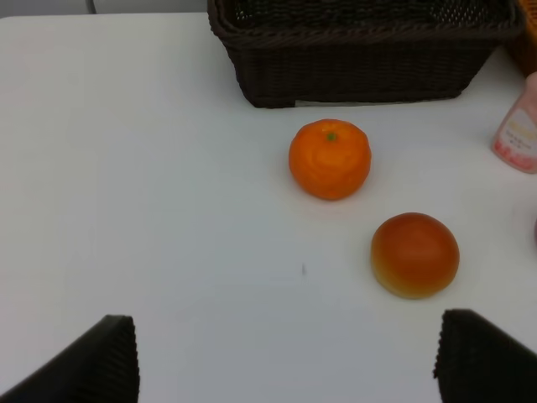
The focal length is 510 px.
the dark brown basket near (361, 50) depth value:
17.4 inches
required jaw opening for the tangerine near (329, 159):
2.7 inches
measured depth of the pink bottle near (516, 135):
17.2 inches
